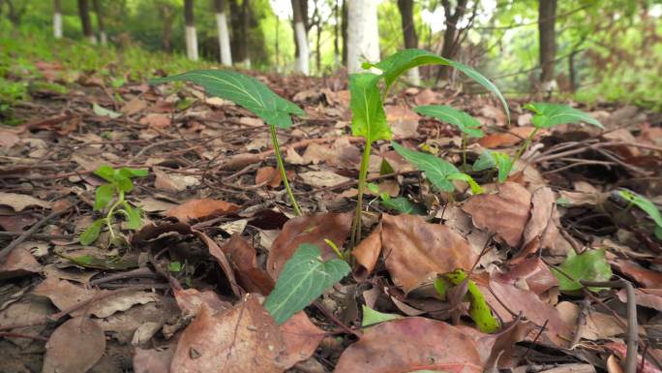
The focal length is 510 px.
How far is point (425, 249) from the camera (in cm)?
36.8
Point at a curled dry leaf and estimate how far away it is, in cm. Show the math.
Pixel: (421, 250)
Edges: (381, 241), (475, 260)
Apparent size = sqrt((475 - 381)^2 + (260 - 241)^2) = 96 px
True size ≈ 6.9 cm
Depth = focal length * true size / apparent size = 510 * 6.9 / 96 = 36.7 cm
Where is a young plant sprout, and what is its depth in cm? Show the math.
Pixel: (248, 101)
Edges: (195, 70), (300, 209)
Apparent size = sqrt((300 - 195)^2 + (209 - 70)^2) = 174 px
True size ≈ 11.4 cm
Depth = focal length * true size / apparent size = 510 * 11.4 / 174 = 33.4 cm
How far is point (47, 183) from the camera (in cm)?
48.6
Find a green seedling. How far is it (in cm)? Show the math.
Pixel: (375, 108)
Edges: (351, 245), (429, 51)
Apparent size = sqrt((429 - 351)^2 + (245 - 51)^2) = 209 px
True size ≈ 14.0 cm
Depth = focal length * true size / apparent size = 510 * 14.0 / 209 = 34.2 cm
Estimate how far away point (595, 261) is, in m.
0.38
